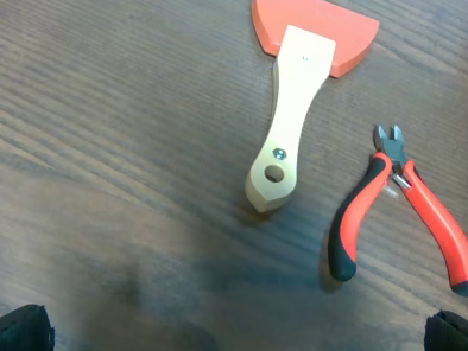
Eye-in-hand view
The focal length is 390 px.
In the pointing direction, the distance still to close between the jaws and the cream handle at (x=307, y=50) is 7.4 in.
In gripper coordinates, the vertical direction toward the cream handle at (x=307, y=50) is up.
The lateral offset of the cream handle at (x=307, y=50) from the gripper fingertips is 1.6 in to the right.
